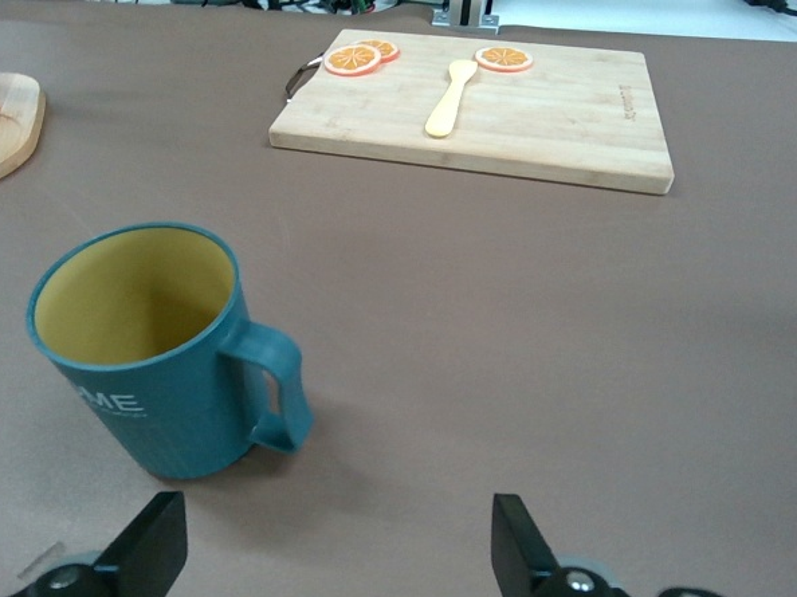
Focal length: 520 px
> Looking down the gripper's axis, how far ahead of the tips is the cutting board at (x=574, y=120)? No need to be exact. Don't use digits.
Twelve inches
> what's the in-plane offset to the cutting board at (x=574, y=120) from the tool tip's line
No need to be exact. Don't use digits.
Right: seven inches, up: nine inches
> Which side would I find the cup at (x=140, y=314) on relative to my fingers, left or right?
Left
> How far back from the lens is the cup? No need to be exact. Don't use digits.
Ten inches
